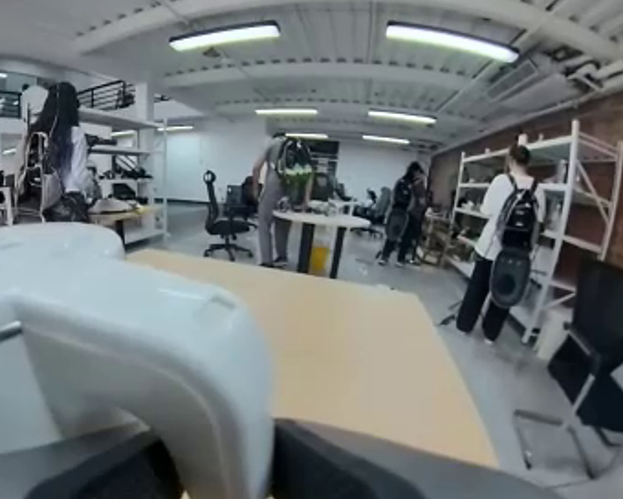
pale wooden table position in the image = column 383, row 342
depth order the spot at column 290, row 283 vs the spot at column 332, row 417 - farther = The spot at column 290, row 283.
